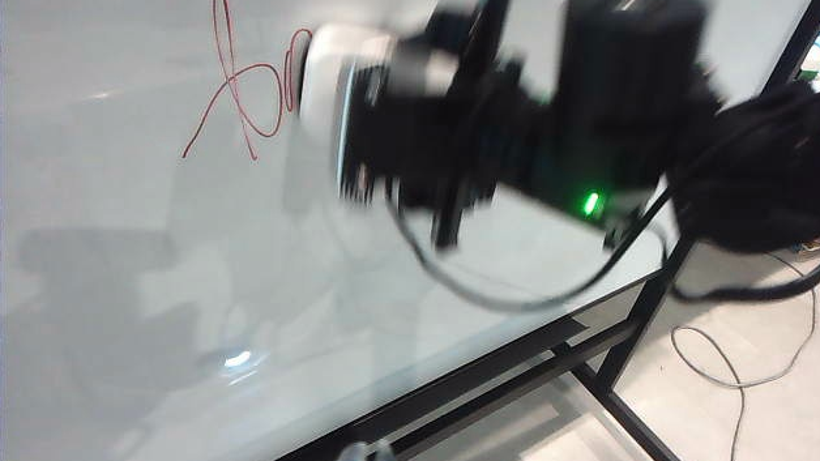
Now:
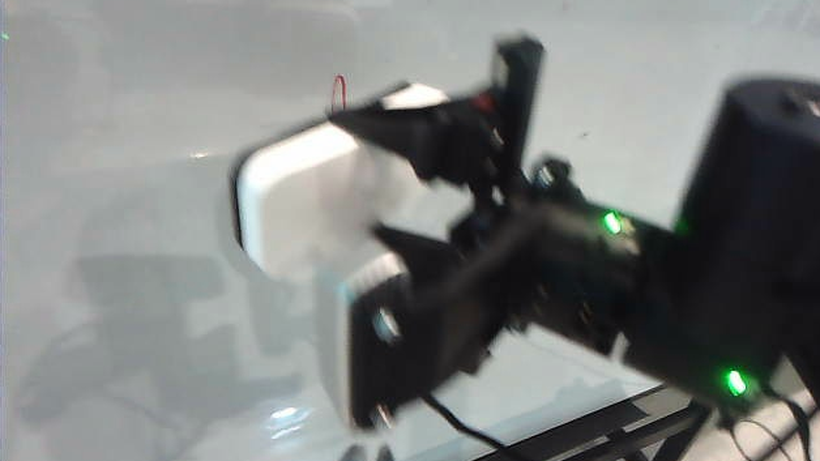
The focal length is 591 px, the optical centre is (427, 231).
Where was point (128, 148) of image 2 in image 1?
[18, 91]
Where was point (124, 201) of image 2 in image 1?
[23, 150]
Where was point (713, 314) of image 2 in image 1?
moved
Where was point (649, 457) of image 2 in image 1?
[595, 369]
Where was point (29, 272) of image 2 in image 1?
out of view
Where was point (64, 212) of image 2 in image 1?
out of view
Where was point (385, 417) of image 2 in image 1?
moved
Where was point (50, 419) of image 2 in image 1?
out of view
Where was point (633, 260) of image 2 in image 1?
moved
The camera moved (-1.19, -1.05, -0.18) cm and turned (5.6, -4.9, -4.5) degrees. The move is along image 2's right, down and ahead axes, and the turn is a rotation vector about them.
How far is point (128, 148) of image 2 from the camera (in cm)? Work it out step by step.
In image 1: (18, 91)
Lens distortion: small
With the camera's turn undone = (18, 91) rotated by (-5.6, 4.9, 4.5) degrees = (105, 129)
Parallax in x = 105 - 128 = -23 px
Pixels from centre = 105 - 427 = -322 px
Depth = (focal length × move right - pixels from centre × move ahead) / parallax = (591 × (-1.19) - (-322) × (-0.18)) / (-23) = (-703.29 - 57.96) / (-23) = -761.25 / (-23) = 33.1 cm
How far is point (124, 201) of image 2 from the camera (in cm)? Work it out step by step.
In image 1: (23, 150)
Lens distortion: small
With the camera's turn undone = (23, 150) rotated by (-5.6, 4.9, 4.5) degrees = (102, 183)
Parallax in x = 102 - 124 = -22 px
Pixels from centre = 102 - 427 = -325 px
Depth = (focal length × move right - pixels from centre × move ahead) / parallax = (591 × (-1.19) - (-325) × (-0.18)) / (-22) = (-703.29 - 58.5) / (-22) = -761.79 / (-22) = 34.6 cm
